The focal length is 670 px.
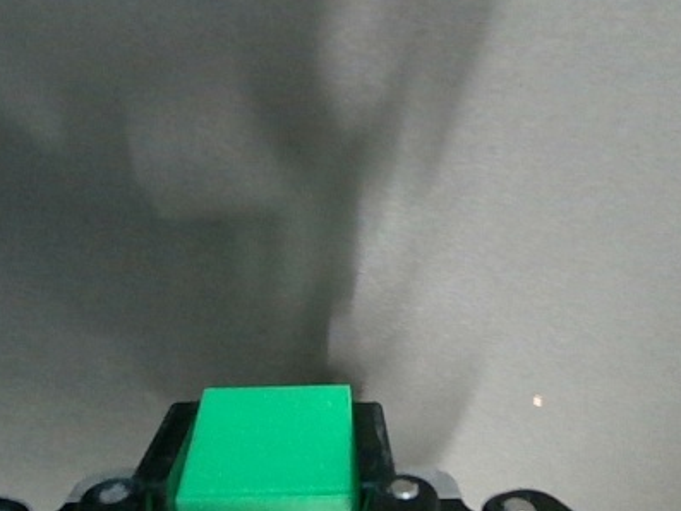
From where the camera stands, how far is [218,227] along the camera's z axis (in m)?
0.162

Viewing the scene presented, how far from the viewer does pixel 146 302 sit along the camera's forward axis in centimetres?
17.4

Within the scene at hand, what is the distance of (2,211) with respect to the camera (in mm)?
155

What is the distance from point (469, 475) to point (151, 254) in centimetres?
12.9

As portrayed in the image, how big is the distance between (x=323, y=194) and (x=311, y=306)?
3.4 centimetres

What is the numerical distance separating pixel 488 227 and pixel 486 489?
0.347 ft

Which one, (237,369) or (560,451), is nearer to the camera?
(237,369)

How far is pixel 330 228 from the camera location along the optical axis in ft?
0.537

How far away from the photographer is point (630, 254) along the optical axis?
174mm

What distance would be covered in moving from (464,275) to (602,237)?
3.6 centimetres

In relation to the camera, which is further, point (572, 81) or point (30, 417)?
point (30, 417)

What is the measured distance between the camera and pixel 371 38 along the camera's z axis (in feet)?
0.448

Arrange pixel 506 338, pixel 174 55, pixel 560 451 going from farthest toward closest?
pixel 560 451 > pixel 506 338 > pixel 174 55

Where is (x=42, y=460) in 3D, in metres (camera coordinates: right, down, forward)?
(-0.093, 0.064, 0.208)

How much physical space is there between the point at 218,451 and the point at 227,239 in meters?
0.053

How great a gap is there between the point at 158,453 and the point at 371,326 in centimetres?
6.8

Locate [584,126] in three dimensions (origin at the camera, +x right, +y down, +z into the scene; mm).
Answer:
(55, -30, 152)

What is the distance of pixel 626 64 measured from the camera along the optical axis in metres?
0.143

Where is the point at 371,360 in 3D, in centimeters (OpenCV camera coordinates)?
(0.9, 3.0, 19.0)

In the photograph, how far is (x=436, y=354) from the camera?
0.190 meters

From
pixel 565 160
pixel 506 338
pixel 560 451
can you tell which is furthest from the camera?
pixel 560 451

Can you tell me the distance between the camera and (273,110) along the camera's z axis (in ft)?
0.475

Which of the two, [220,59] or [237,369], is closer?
[220,59]
